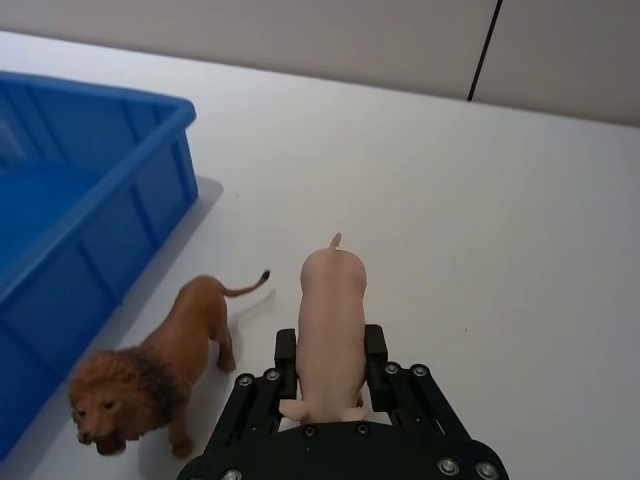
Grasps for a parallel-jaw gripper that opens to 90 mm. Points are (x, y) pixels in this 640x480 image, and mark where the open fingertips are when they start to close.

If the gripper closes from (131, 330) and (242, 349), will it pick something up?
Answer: Yes

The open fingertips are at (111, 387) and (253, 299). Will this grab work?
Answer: No

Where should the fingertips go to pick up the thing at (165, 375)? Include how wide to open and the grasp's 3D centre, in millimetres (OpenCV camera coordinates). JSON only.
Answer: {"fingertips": [[126, 338], [228, 379]], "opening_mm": 50, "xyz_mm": [-59, 49, 163]}

